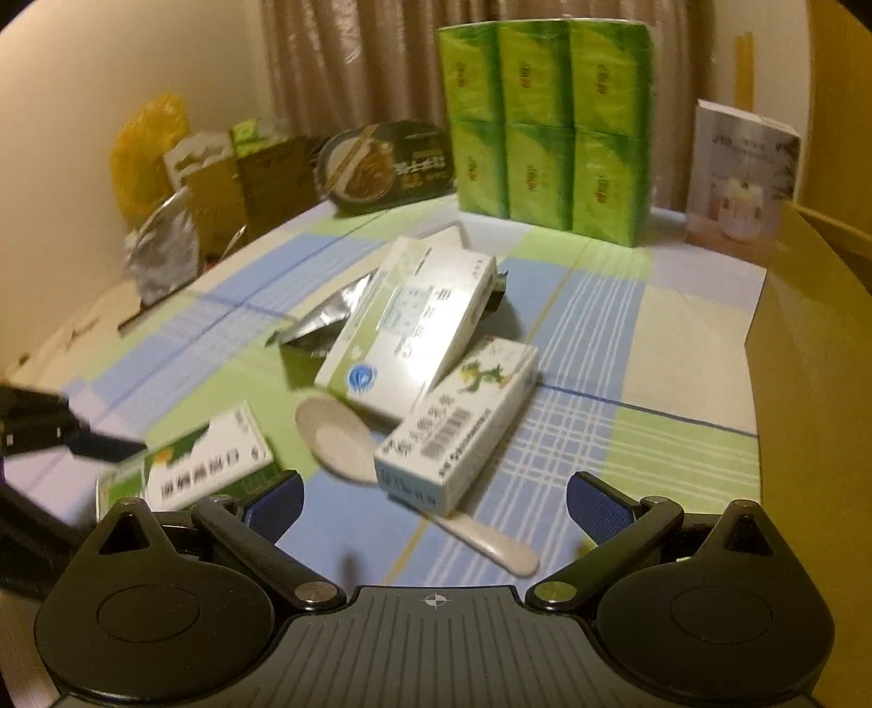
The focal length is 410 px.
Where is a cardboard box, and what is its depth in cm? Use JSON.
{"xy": [428, 463], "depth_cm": 18.0}
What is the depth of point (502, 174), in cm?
45.3
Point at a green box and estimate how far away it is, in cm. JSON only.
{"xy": [534, 48], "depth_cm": 31.9}
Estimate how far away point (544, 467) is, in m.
0.210
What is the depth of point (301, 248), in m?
0.475
